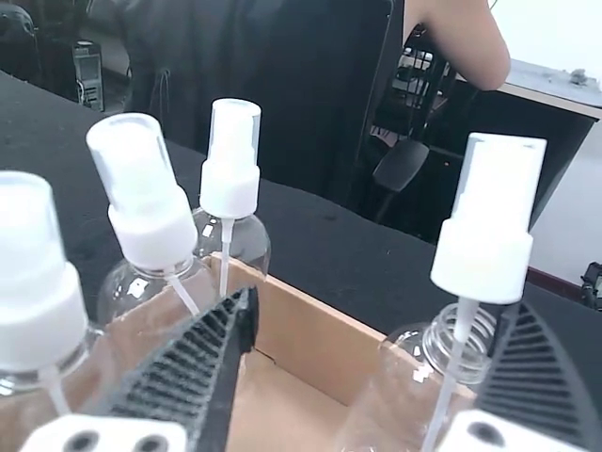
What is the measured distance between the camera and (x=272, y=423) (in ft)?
0.673

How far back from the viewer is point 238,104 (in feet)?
0.526

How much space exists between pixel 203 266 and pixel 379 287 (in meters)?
0.176

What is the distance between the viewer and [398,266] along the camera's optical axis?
316mm

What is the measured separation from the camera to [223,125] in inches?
6.09

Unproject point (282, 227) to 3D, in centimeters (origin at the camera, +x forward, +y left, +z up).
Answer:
(33.6, 0.9, -0.4)

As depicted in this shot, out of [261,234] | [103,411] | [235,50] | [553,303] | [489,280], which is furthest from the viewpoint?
[235,50]

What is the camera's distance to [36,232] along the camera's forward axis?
0.293 ft

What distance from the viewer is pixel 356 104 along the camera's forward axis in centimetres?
51.0

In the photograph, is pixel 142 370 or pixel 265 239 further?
pixel 265 239

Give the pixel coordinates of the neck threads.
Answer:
(461, 344)

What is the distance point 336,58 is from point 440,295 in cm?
30.0

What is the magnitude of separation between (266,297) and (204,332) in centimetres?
11.1

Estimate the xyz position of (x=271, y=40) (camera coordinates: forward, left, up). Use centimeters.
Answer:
(46.7, 2.4, 19.8)

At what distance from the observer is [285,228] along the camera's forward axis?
1.102 feet

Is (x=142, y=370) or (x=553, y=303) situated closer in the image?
(x=142, y=370)

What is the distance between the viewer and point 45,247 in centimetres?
9.3
